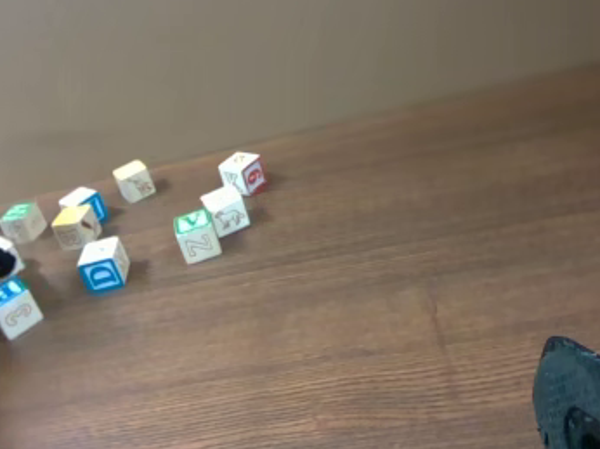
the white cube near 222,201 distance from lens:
18.8 in
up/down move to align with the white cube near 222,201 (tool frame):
down: 6.4 in
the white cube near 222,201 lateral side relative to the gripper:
left
